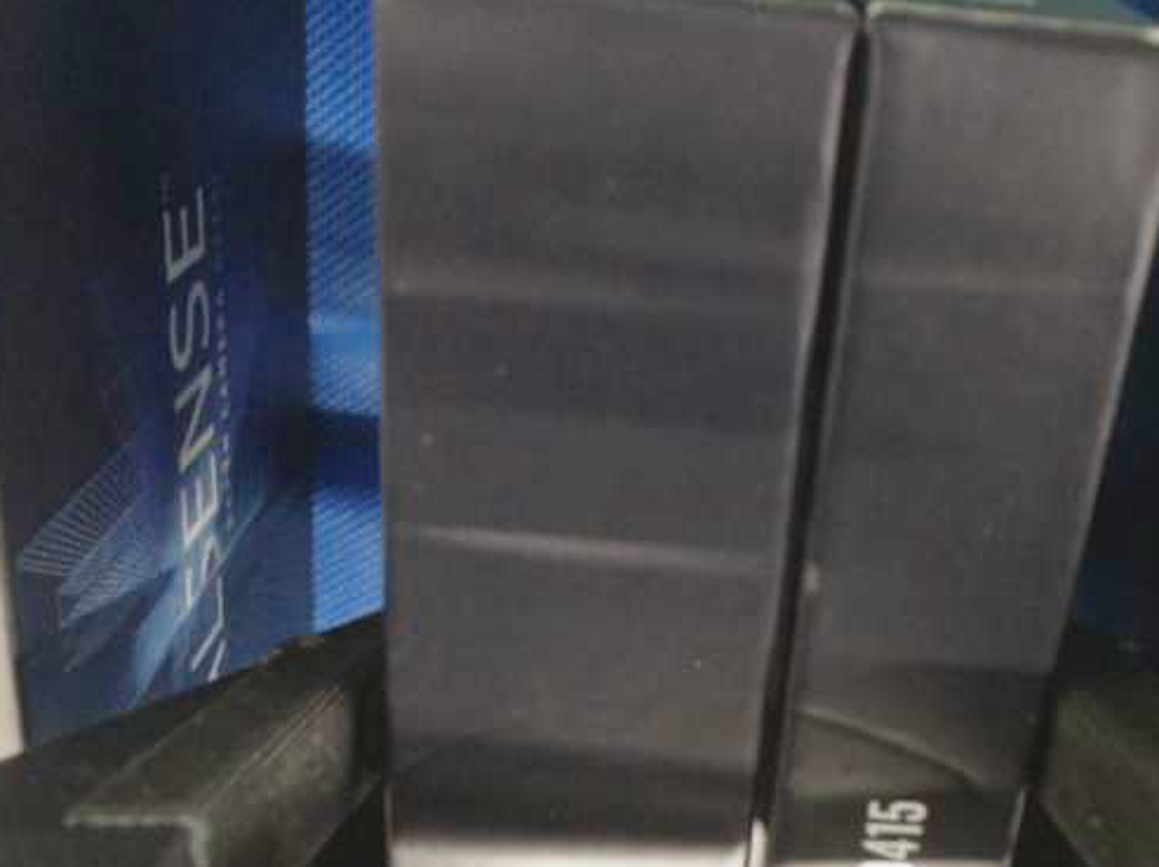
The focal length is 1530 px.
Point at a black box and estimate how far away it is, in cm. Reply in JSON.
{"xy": [607, 196], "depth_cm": 9.0}
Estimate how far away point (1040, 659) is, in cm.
10.8
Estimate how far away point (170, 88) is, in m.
0.132
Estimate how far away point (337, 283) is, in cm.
18.7
